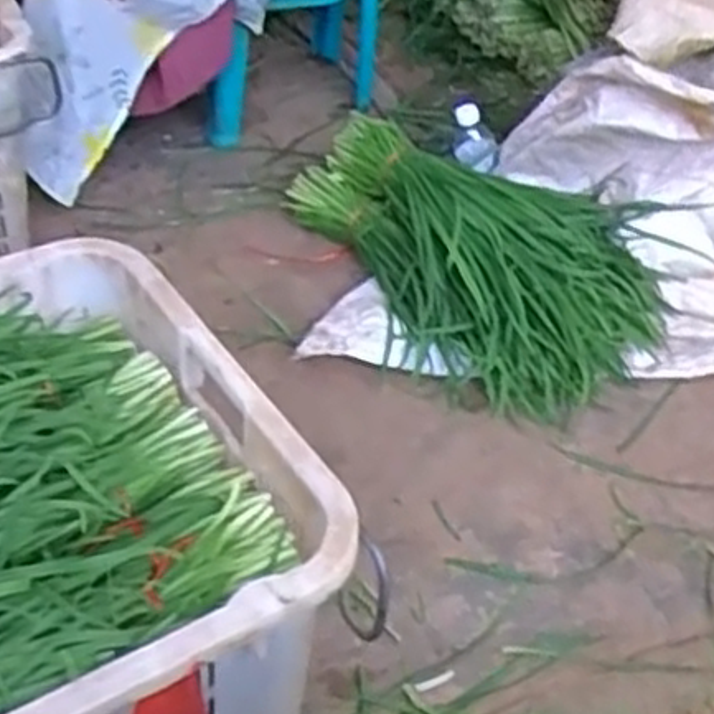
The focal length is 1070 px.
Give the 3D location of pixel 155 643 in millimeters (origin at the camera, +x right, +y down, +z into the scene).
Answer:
(-130, 185, 690)

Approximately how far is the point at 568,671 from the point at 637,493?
11.25 inches

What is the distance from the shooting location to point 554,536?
4.167 ft

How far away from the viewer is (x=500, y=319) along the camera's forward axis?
1.408 meters

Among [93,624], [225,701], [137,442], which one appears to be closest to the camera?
[93,624]

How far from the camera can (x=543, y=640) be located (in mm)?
1146

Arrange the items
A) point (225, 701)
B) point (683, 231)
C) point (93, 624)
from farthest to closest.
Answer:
1. point (683, 231)
2. point (225, 701)
3. point (93, 624)

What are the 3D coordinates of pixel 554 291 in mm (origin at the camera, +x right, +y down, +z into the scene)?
(263, -88, 1429)

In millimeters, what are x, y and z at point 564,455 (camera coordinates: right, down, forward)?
(261, 124, 1360)

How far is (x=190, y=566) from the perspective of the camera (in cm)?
78.6

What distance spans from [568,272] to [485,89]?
69.3 cm

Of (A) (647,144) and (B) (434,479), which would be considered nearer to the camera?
(B) (434,479)

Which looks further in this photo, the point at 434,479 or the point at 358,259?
the point at 358,259

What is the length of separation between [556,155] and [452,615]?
70.8 cm

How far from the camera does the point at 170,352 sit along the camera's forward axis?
0.965m

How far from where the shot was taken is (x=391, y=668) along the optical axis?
1105mm

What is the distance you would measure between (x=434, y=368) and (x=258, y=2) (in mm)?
642

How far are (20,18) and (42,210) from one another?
33.0 centimetres

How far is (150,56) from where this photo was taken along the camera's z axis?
1.512 m

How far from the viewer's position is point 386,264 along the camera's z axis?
152.2 centimetres

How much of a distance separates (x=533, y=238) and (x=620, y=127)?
189 millimetres

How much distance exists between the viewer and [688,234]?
4.785 feet

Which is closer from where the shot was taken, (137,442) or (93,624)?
(93,624)
